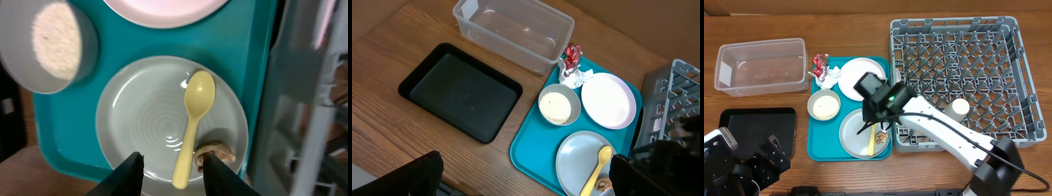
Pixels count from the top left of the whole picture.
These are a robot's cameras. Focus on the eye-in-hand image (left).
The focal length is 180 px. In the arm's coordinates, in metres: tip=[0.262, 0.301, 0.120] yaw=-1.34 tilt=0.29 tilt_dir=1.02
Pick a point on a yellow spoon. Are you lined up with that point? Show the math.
Yellow spoon: pixel (191, 133)
Going straight down, the gripper lands at: (193, 104)
Offset right in the picture ~ -0.002 m
Offset up in the picture ~ -0.039 m
Picture right, in the arm's axes = (cos(yaw), sin(yaw)) = (cos(-1.34), sin(-1.34)) = (0.229, -0.973)
Picture up, in the arm's axes = (-sin(yaw), cos(yaw)) = (0.973, 0.229)
Move = offset right * picture right + offset up * picture up = -0.002 * (0.229, -0.973) + (-0.039) * (0.973, 0.229) = (-0.038, -0.007) m
New position = tip + move = (0.262, 0.301) + (-0.038, -0.007) = (0.224, 0.294) m
Distance to move = sqrt((-0.038)**2 + (-0.007)**2) = 0.039 m
Lined up (within 0.02 m)? 0.039 >= 0.02, so no
